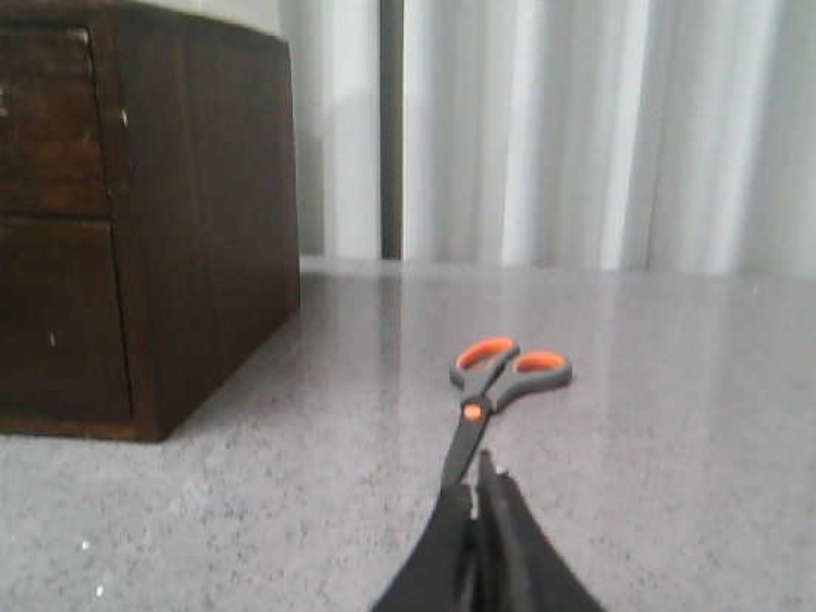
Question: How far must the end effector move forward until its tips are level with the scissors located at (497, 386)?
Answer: Ignoring sideways offset, the scissors located at (497, 386) is ahead of the fingertips along the approach axis by 313 millimeters.

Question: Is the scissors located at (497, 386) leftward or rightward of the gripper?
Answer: In the photo, the scissors located at (497, 386) is found to the right of the gripper.

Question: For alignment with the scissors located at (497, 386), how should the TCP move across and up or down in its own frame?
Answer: The in-plane displacement from the gripper axis to the scissors located at (497, 386) amounts to 13 millimeters to the right and 115 millimeters down.

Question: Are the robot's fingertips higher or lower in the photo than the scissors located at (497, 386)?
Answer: The robot's fingertips are lower in the photo.

